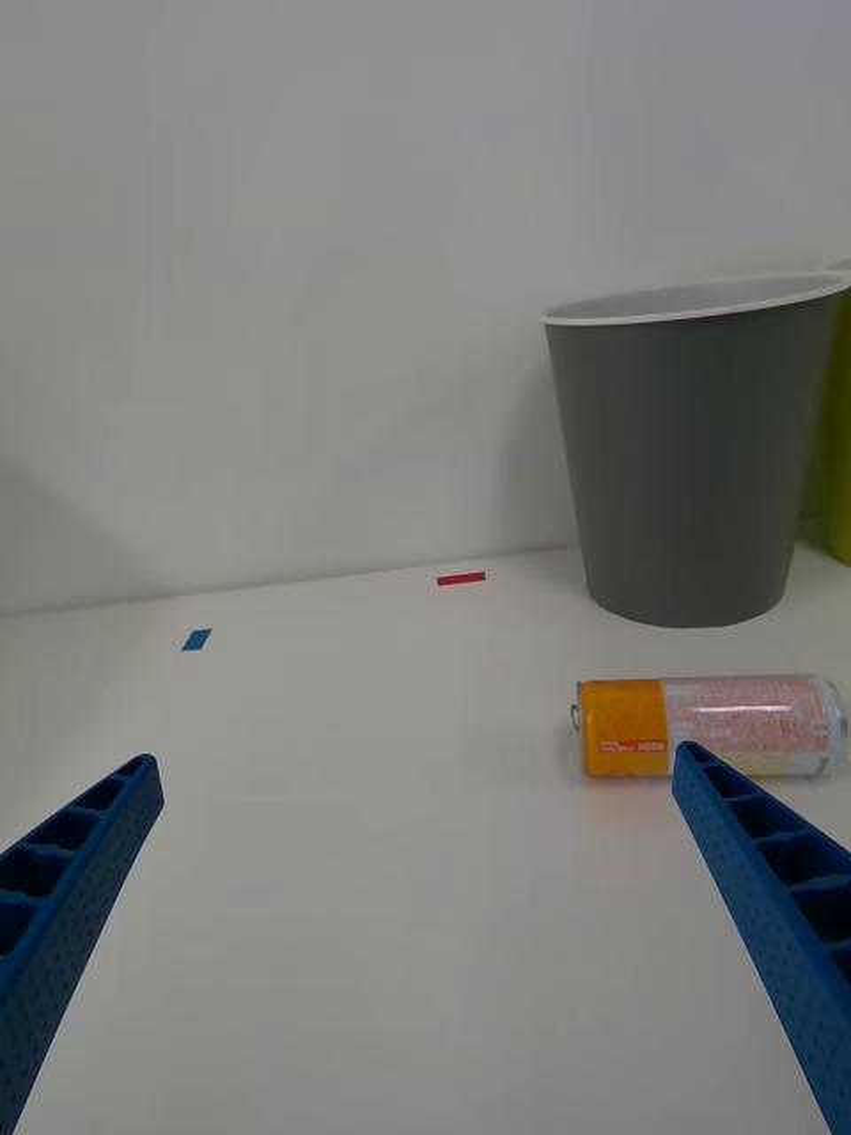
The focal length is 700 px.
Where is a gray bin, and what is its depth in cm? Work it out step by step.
Pixel: (688, 465)
Edge pixels: (567, 473), (813, 441)
Size in pixels = √((813 − 567)² + (473 − 441)²) = 248 px
Actual size ≈ 17.0 cm
Depth = focal length × actual size / size in pixels = 700 × 17.0 / 248 = 48.0 cm
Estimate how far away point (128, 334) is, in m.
0.609
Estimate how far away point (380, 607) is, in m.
0.630
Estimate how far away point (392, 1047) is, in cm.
27.9
